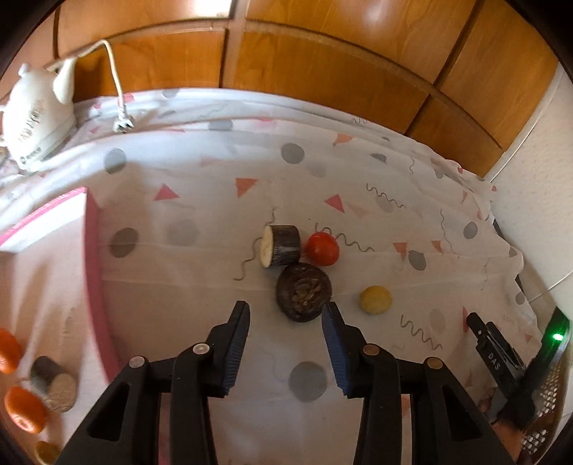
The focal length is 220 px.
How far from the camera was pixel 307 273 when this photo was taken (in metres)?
0.162

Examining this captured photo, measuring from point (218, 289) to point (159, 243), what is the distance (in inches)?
2.60

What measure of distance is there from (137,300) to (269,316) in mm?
102

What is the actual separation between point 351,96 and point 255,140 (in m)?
0.228

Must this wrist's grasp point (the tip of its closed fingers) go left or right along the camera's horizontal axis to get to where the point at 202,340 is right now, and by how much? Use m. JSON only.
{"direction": "left", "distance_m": 0.057}

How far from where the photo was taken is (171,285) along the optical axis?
0.149 meters

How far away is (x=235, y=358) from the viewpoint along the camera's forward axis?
76 mm

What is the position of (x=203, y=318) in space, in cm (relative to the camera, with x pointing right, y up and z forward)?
(-5.8, -4.9, 14.5)

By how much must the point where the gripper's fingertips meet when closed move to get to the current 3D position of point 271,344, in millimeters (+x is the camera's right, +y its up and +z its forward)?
(-9, -34, 17)

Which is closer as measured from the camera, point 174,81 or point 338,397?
point 338,397

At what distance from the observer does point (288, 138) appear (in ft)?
0.846

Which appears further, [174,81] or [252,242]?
[174,81]

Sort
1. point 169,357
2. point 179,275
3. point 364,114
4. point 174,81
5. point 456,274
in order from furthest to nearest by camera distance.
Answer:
1. point 364,114
2. point 174,81
3. point 456,274
4. point 179,275
5. point 169,357

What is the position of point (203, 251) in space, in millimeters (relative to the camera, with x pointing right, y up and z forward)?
(-66, -2, 172)

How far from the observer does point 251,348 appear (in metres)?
0.143

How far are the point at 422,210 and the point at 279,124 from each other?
241 millimetres

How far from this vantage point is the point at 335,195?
0.251 m

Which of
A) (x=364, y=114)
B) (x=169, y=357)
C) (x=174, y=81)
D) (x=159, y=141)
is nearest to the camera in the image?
(x=169, y=357)

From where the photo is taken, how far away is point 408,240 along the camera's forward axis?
0.804 ft

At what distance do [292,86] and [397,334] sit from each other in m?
0.396

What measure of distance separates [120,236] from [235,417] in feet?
0.565

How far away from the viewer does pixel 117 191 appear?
0.576ft

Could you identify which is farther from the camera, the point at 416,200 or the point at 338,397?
the point at 416,200

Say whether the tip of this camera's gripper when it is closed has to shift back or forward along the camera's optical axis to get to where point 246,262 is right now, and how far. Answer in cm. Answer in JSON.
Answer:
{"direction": "forward", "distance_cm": 4.8}

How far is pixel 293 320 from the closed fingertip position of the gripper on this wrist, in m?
0.031

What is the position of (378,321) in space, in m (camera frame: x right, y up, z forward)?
(0.085, -0.066, 0.179)

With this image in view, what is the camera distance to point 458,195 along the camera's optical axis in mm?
330
